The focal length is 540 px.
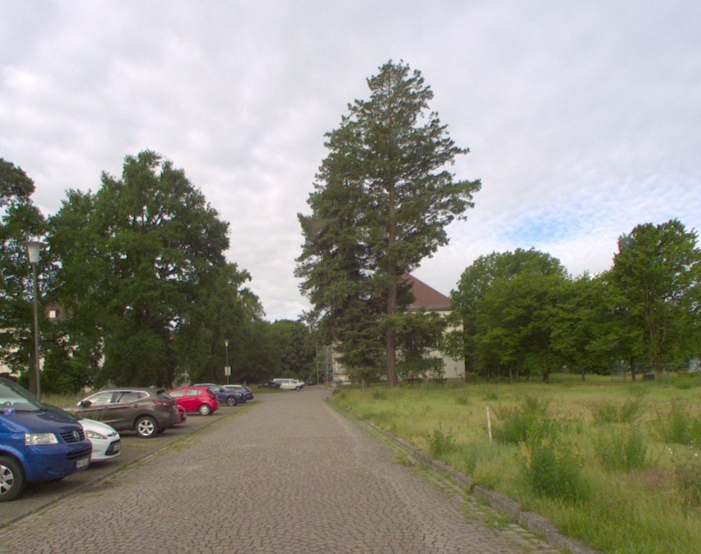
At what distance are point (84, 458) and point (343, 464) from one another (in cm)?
449

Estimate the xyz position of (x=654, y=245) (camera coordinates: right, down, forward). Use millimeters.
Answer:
(20325, -1789, 39255)

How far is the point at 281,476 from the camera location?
8.24 m

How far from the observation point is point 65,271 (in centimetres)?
4490

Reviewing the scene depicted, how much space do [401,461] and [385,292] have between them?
40925 mm

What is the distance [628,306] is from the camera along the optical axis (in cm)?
3895

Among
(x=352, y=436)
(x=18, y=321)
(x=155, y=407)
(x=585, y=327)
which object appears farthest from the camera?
(x=585, y=327)

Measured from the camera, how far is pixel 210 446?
42.3ft

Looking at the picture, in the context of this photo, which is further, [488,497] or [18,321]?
[18,321]

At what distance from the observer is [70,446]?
25.6 ft

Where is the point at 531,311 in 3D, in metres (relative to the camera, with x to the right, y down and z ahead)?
(17.14, 3.54, 53.52)

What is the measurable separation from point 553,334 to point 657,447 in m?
41.2

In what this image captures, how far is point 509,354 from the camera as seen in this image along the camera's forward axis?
176ft

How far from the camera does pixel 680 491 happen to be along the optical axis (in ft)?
18.0

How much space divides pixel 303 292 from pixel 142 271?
1628 centimetres

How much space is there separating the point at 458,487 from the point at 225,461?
190 inches

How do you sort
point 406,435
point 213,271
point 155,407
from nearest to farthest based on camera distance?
point 406,435
point 155,407
point 213,271

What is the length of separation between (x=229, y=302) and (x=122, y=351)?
45.5 feet

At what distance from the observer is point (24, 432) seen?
7.34 metres

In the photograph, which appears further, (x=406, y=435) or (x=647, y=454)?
(x=406, y=435)

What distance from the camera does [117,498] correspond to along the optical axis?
23.1 feet

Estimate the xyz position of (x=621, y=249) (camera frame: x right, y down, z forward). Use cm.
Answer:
(1928, -163, 4156)

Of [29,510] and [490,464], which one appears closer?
[29,510]
